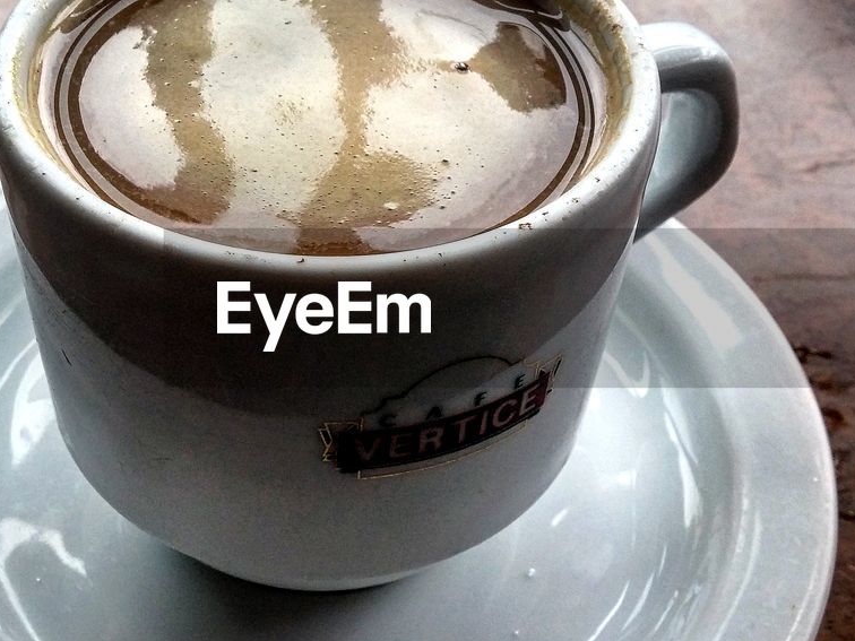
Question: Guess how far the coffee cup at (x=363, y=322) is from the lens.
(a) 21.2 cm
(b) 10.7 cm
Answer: (a) 21.2 cm

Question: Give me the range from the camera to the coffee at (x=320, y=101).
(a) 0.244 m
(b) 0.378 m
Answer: (a) 0.244 m

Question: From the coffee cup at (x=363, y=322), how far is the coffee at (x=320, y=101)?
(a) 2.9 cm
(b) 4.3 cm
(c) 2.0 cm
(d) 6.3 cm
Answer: (b) 4.3 cm

